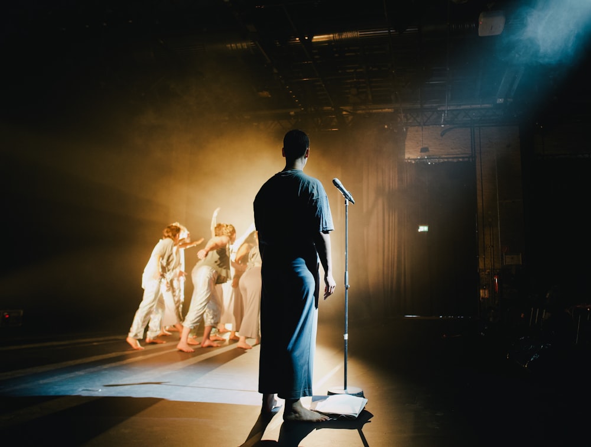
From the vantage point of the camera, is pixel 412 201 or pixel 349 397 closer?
pixel 349 397

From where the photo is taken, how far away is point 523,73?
23.6 ft

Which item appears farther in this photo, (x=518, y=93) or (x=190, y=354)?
(x=518, y=93)

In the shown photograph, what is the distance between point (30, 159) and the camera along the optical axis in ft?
18.0

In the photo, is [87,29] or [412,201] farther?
[412,201]

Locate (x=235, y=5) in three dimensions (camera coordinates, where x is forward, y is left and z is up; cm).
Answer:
(563, 89, 324)

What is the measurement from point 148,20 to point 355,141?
5171 mm

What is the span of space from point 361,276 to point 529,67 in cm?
519

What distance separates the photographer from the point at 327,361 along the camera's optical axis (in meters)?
3.80

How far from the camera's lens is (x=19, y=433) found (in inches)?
71.4

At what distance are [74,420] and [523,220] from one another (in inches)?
372

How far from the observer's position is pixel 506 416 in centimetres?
208

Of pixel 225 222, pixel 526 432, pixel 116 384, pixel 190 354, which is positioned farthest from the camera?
pixel 225 222

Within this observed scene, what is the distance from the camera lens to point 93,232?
6.47 metres

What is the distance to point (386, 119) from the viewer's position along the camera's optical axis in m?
9.28

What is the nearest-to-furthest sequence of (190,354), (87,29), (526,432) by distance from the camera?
(526,432)
(190,354)
(87,29)

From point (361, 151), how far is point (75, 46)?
20.1 feet

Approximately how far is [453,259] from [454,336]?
12.0 ft

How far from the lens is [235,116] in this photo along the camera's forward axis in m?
9.78

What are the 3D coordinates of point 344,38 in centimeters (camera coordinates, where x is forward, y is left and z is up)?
(616, -80, 299)

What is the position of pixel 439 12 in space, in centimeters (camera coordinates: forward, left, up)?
(579, -219, 321)

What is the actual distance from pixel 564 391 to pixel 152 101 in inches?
311

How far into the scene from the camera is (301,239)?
1.89 m
